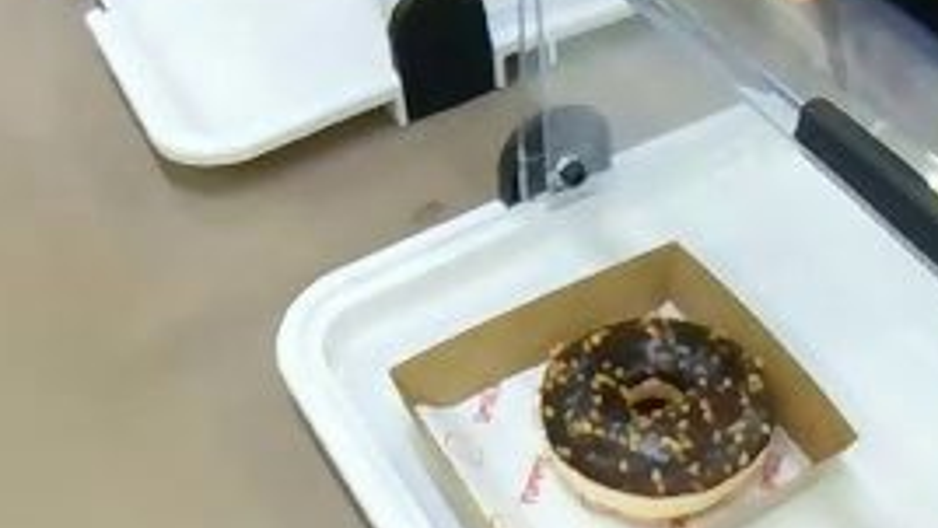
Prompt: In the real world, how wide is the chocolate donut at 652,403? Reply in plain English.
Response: The chocolate donut at 652,403 is approximately 8.8 cm in width.

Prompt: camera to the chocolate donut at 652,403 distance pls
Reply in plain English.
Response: Measured from the camera, the chocolate donut at 652,403 is 49.4 cm away.

